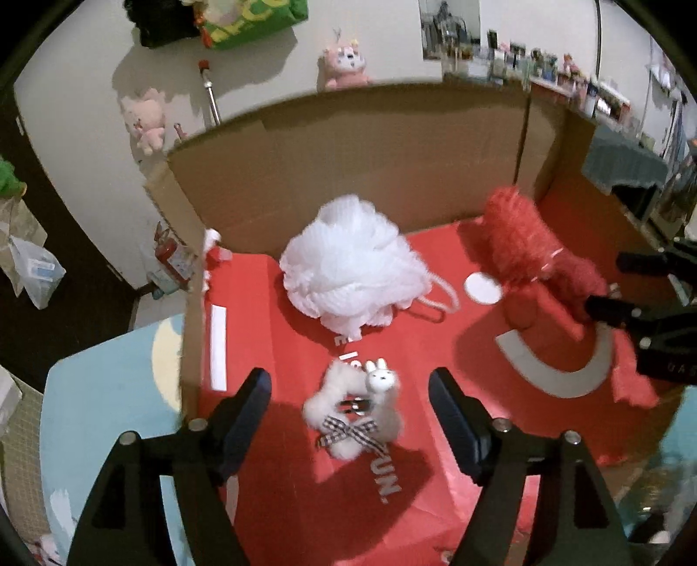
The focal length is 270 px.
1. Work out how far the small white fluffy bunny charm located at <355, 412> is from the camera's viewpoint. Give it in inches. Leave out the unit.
5.7
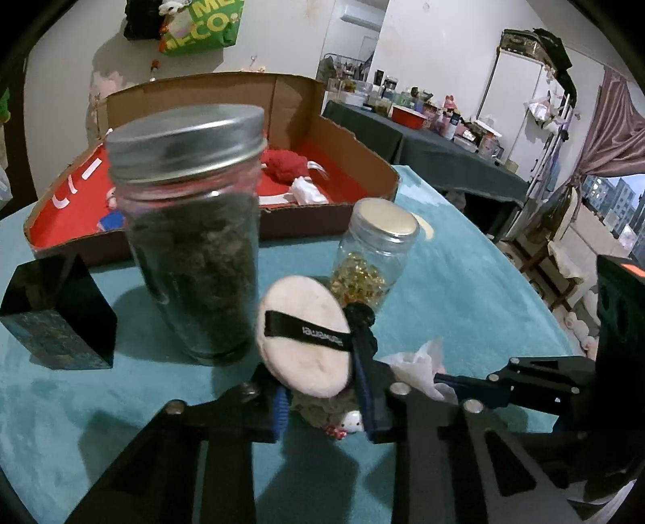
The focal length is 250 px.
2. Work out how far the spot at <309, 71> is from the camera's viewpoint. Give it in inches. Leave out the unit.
35.9
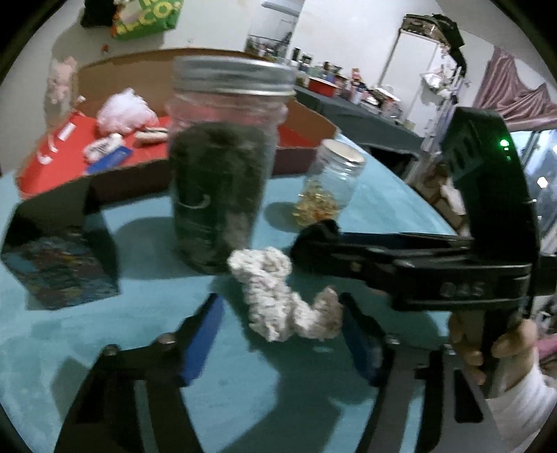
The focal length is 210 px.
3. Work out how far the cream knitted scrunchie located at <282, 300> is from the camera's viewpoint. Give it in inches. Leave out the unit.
4.6
